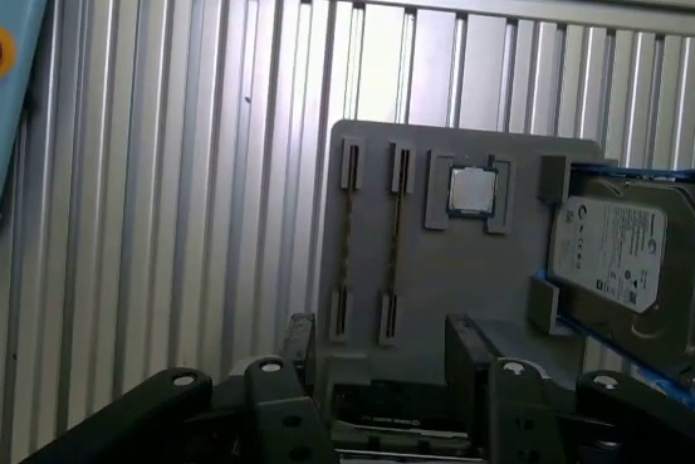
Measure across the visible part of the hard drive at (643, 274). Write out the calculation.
Real span ≈ 10.5 cm
Opposite edges: (634, 361), (655, 173)
Span in the image = √((655 - 634)² + (361 - 173)²) = 189 px
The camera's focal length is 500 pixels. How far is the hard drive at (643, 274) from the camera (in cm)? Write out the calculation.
Distance from the camera = focal length · real span / span in the image = 500 · 10.5 / 189 = 27.8 cm
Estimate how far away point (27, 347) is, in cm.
36.6
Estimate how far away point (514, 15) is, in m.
0.378
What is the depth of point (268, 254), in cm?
37.3
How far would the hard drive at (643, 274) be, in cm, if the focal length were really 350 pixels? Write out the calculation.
Distance from the camera = focal length · real span / span in the image = 350 · 10.5 / 189 = 19.4 cm
